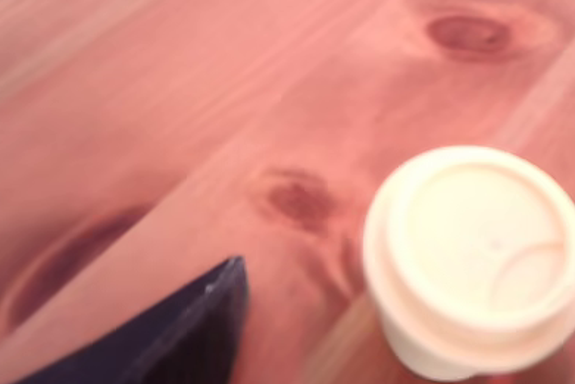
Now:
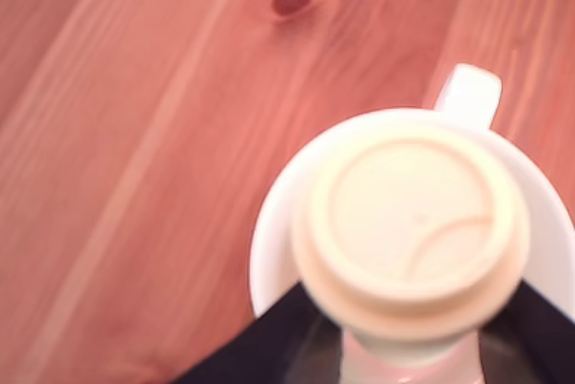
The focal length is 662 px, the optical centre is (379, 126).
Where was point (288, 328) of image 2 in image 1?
on the gripper
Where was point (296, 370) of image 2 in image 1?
on the gripper
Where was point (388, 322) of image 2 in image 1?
moved
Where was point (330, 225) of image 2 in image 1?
moved
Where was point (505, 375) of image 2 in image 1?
on the gripper
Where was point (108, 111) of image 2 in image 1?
out of view
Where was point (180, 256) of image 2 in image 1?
out of view
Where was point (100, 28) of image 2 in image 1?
out of view
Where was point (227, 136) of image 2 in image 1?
out of view
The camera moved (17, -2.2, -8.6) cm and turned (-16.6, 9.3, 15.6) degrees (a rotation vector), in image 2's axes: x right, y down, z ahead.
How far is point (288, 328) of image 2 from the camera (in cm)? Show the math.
Same point in image 1: it moves with the camera, so can't triangulate
Estimated depth ≈ 9.6 cm
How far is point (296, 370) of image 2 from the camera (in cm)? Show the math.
Same point in image 1: it moves with the camera, so can't triangulate
Estimated depth ≈ 8.8 cm
